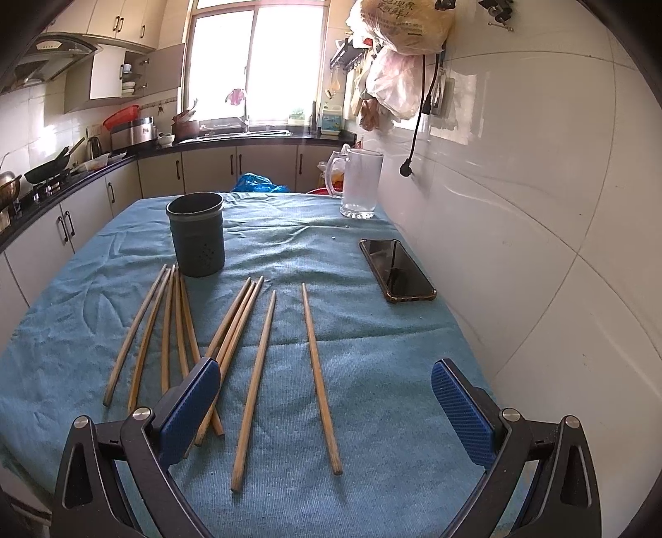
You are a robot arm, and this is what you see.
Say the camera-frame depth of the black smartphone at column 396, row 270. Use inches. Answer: 15.1 in, roughly.
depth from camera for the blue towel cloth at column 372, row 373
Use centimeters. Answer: It's 24.0 cm away.
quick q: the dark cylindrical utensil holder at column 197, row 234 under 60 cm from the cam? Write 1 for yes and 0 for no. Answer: 1
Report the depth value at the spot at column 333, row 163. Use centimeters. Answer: Estimated at 52.4 cm.
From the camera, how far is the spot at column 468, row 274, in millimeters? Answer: About 471 mm from the camera.
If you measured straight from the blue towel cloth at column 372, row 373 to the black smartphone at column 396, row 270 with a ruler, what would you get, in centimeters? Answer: About 19.1 cm.
